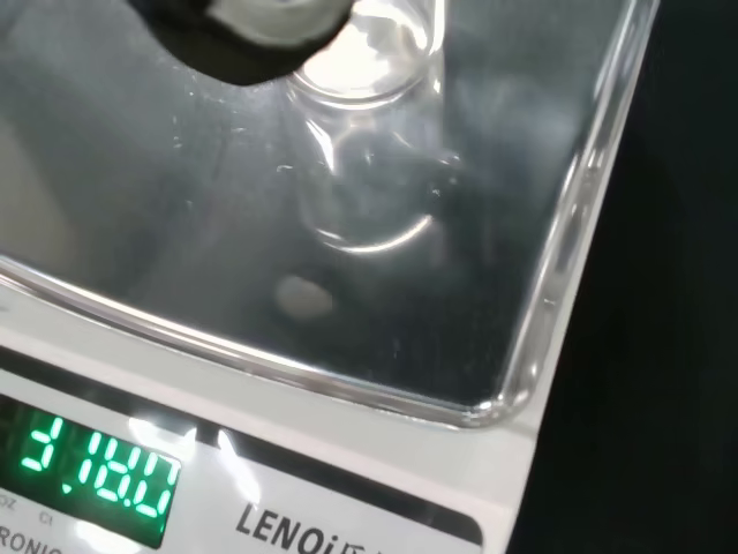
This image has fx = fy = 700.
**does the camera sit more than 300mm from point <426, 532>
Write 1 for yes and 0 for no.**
0

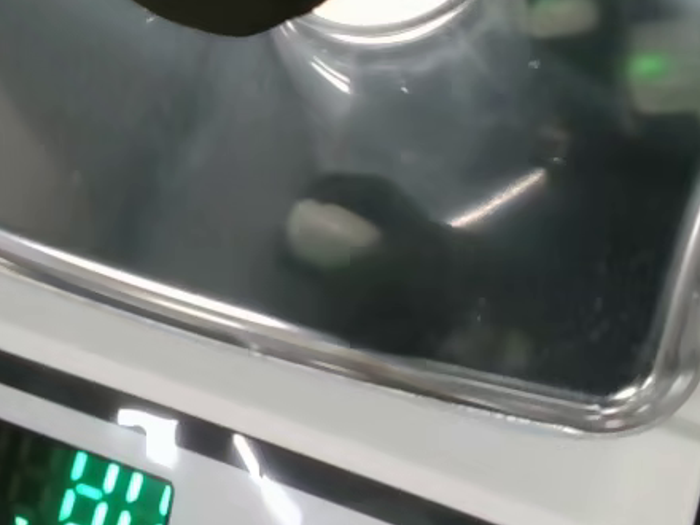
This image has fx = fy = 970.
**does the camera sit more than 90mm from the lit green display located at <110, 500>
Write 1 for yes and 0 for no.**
1

